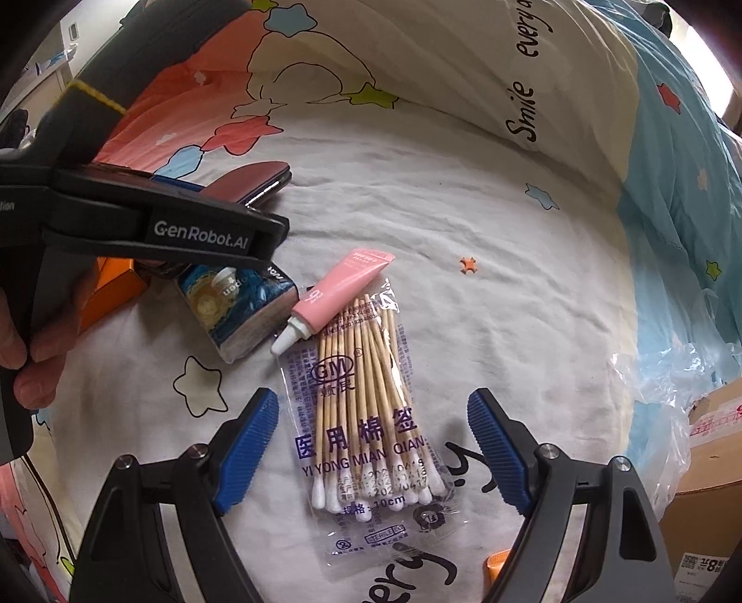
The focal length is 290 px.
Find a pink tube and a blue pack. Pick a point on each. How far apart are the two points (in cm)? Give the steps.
Pink tube: pixel (339, 292), depth ≈ 12.7 cm
Blue pack: pixel (237, 306), depth ≈ 11.3 cm
Difference in the image plane ≈ 4.4 cm
Depth difference = 12.7 − 11.3 = 1.4 cm
Distance = √(difference in the image plane² + depth difference²) = √(4.4² + 1.4²) = 4.6 cm
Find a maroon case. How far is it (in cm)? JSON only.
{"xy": [260, 181], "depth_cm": 13.9}
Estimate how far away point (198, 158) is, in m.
0.195
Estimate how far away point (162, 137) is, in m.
0.218
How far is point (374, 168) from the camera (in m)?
0.192
